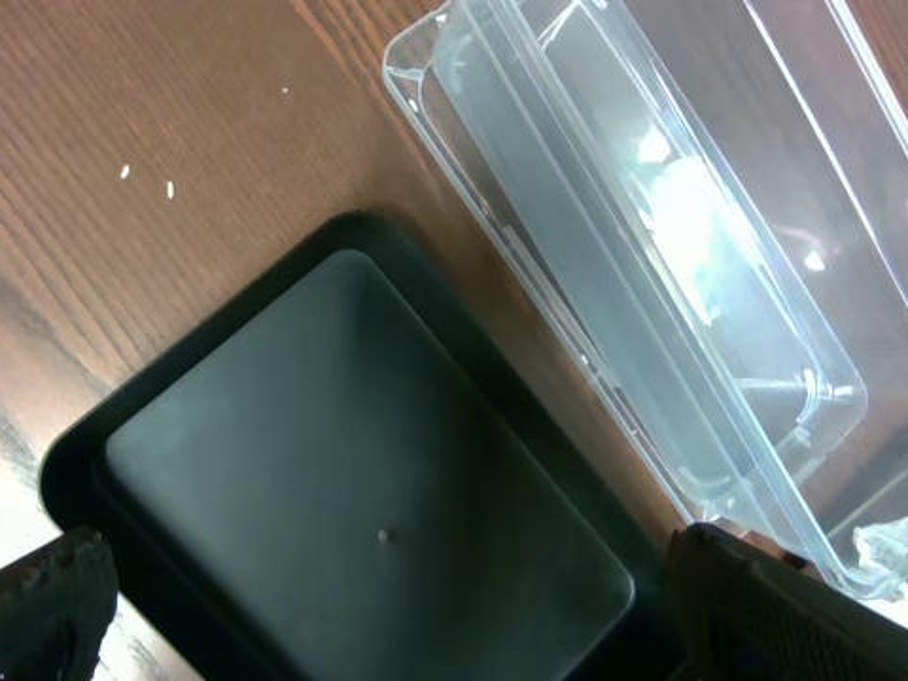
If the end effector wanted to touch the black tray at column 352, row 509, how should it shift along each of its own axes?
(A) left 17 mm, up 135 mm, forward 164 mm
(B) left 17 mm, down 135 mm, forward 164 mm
(B) left 17 mm, down 135 mm, forward 164 mm
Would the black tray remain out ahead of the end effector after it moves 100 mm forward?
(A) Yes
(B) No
(A) Yes
